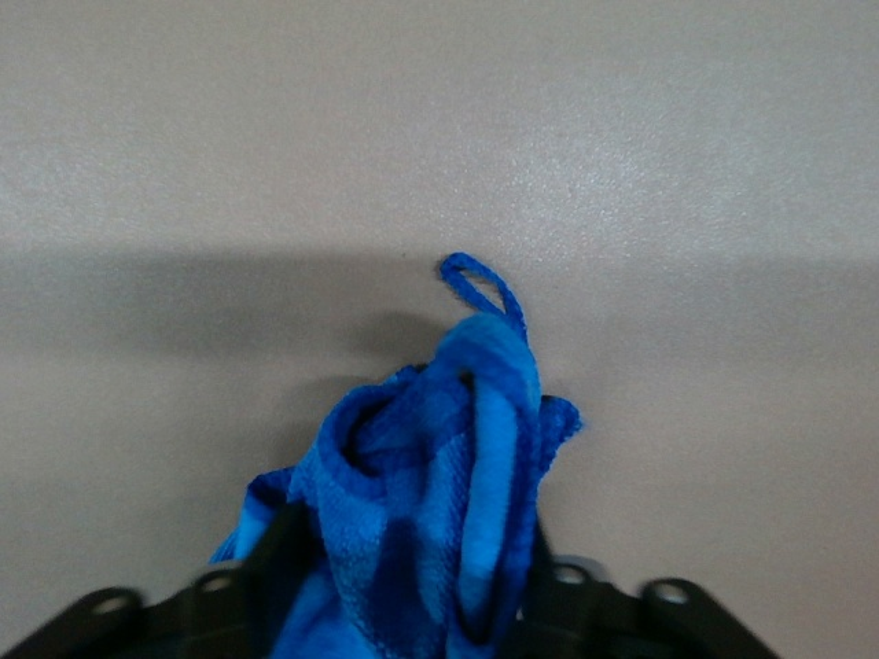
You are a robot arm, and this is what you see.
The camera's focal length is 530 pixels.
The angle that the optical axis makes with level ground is 81 degrees.
